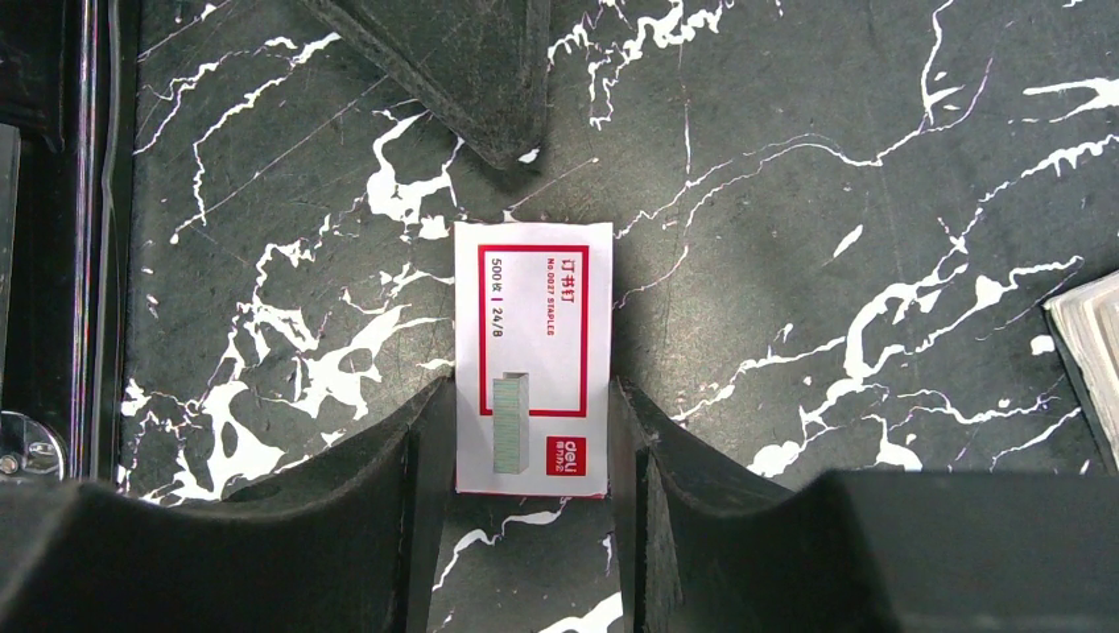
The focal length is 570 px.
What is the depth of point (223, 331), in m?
0.154
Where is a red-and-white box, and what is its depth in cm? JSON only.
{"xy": [533, 269], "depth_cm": 13.5}
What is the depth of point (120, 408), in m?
0.157
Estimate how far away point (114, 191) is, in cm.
14.7
